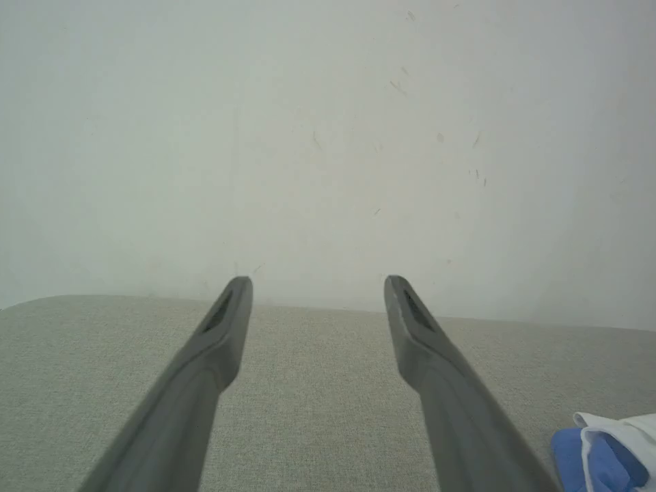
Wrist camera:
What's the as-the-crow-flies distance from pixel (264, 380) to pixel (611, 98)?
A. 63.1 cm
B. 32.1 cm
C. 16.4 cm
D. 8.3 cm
A.
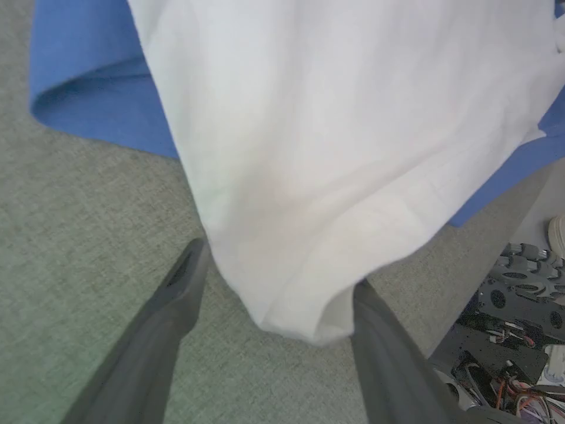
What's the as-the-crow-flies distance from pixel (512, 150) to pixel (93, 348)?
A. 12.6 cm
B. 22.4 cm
B.
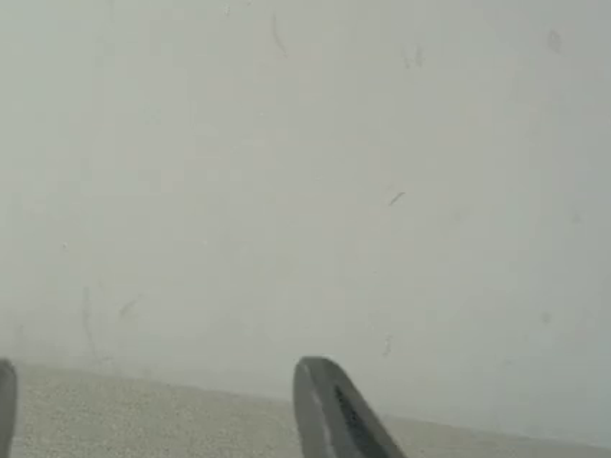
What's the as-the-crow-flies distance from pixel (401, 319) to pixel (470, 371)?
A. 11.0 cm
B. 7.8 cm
B.
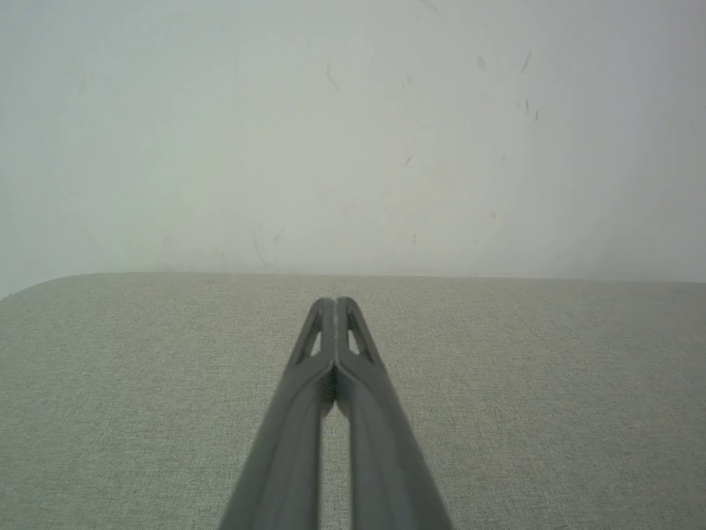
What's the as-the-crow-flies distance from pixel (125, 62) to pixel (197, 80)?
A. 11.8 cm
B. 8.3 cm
B.
